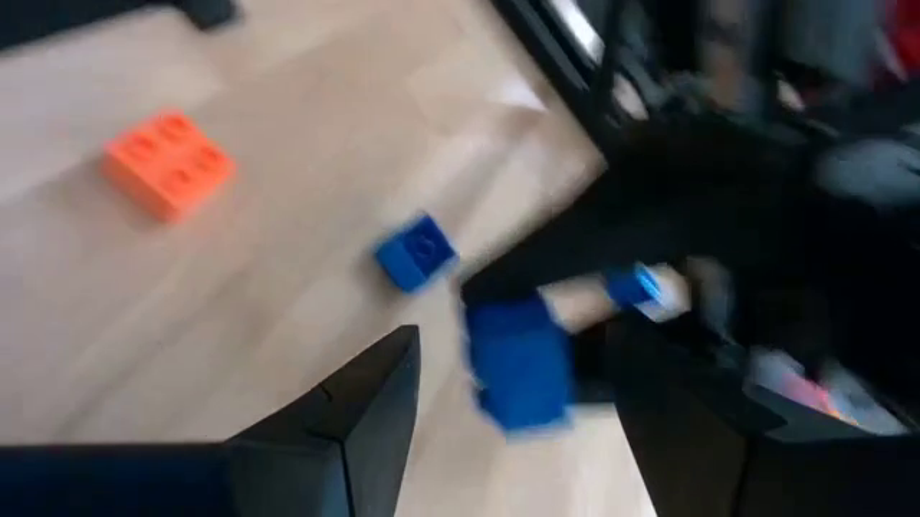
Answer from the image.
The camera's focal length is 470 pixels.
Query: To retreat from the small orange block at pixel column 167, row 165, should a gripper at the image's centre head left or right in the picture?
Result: right
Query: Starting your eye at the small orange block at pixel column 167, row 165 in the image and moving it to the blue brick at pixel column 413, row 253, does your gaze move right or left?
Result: right
